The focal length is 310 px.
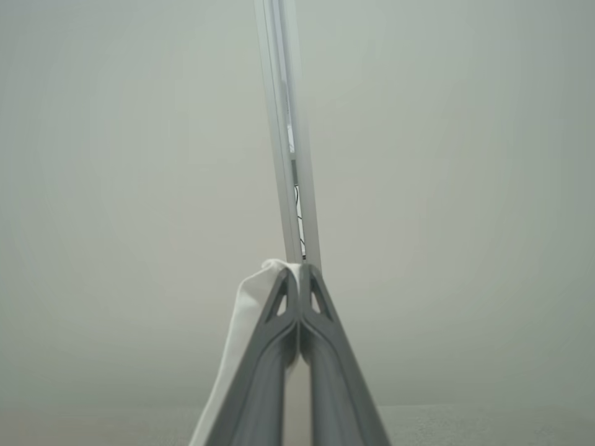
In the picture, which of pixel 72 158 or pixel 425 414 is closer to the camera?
pixel 425 414

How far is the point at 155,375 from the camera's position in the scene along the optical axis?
2.481 ft

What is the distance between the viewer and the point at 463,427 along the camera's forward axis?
0.325 meters

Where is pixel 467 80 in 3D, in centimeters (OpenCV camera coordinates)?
(31.1, -26.0, 57.8)

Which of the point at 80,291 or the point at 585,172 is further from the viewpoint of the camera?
the point at 80,291

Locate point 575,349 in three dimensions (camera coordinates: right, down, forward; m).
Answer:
(0.602, 0.272, 0.626)

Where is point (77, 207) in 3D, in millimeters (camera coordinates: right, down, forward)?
(-512, -35, 705)

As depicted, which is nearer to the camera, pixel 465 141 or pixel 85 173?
pixel 465 141

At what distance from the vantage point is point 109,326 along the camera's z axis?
0.747m

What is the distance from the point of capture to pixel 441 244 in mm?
631

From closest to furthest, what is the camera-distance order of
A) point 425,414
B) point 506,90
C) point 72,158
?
point 425,414
point 506,90
point 72,158

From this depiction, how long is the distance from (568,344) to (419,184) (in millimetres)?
482

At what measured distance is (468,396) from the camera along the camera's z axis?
67.8cm

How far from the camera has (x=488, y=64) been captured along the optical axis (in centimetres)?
56.9

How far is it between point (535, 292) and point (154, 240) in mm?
834

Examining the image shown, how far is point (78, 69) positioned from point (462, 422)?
35.84 inches

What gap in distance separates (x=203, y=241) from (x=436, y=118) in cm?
53.9

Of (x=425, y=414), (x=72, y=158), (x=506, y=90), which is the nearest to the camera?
(x=425, y=414)

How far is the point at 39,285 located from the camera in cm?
74.8

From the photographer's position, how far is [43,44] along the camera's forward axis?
0.649 meters

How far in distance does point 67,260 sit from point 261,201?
0.507 m

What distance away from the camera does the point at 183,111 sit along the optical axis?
0.647m

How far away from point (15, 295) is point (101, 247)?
303 millimetres
